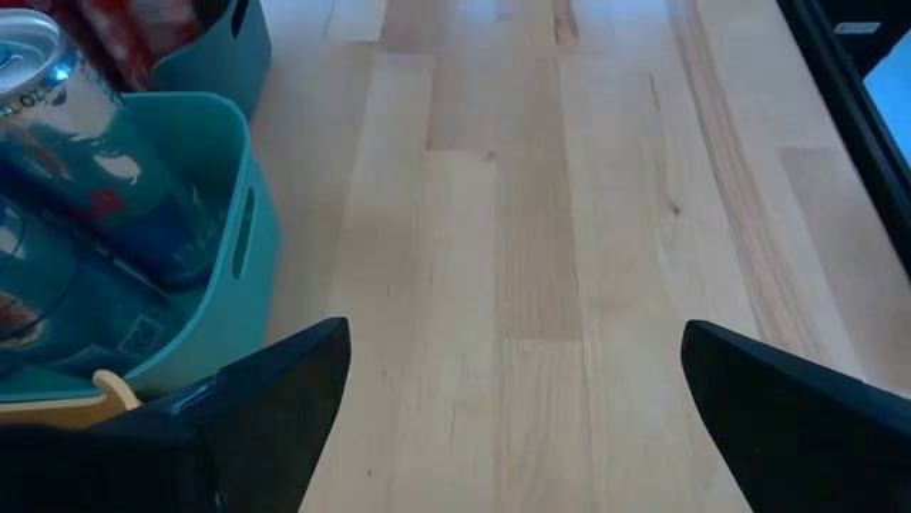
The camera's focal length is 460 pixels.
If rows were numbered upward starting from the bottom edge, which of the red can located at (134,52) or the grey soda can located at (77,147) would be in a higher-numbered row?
the red can
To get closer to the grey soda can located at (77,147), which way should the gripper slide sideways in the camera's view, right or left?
left
